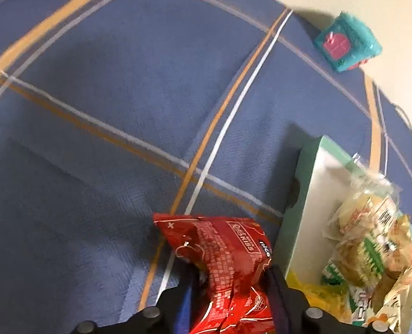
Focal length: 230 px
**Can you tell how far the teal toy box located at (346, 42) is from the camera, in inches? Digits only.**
9.8

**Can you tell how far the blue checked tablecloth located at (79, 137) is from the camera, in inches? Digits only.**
5.5

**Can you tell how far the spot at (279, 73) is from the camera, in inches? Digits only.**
8.9

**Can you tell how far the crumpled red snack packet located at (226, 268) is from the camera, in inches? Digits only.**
3.8

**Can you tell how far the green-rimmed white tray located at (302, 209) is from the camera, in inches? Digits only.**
5.7

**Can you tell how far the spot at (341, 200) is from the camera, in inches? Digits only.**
7.7

